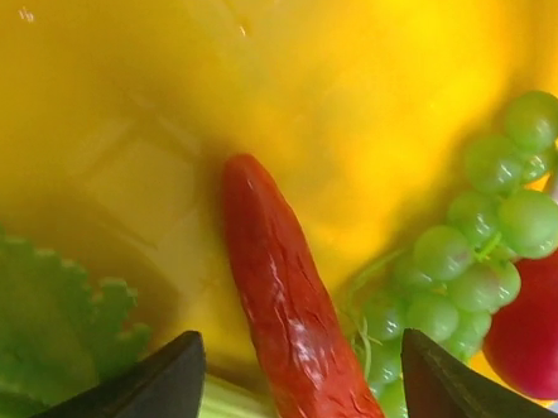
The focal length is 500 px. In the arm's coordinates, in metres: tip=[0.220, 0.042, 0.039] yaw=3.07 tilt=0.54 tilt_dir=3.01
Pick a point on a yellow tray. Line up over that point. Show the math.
Yellow tray: pixel (85, 97)
Spot straight below the gripper: (302, 339)
Offset right in the picture ≈ -0.030 m
Offset up in the picture ≈ 0.078 m
Picture right, in the arm's axes = (cos(yaw), sin(yaw)) = (cos(3.07), sin(3.07)) = (-0.997, 0.072)
Picture up, in the arm's axes = (-sin(yaw), cos(yaw)) = (-0.072, -0.997)
Move = offset right · picture right + offset up · picture up = -0.030 · (-0.997, 0.072) + 0.078 · (-0.072, -0.997) = (0.024, -0.080) m
Goal = tip + move = (0.220, 0.042) + (0.024, -0.080) = (0.244, -0.038) m
Distance to move = √(0.024² + (-0.080)²) = 0.084 m
Lined up before the move (within 0.02 m)? 0.084 ≥ 0.02, so no
